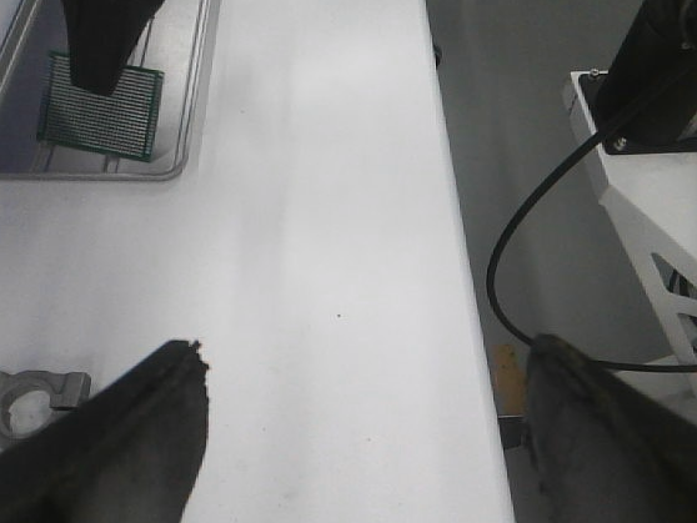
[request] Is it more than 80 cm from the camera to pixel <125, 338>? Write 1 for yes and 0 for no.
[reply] 0
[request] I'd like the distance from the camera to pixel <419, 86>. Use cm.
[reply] around 46.5 cm
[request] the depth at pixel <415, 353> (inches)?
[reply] around 13.8 in
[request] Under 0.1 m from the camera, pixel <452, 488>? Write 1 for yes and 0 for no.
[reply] 0
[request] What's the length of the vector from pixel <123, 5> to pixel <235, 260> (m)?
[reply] around 0.153 m
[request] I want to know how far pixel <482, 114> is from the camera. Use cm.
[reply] around 150.2 cm
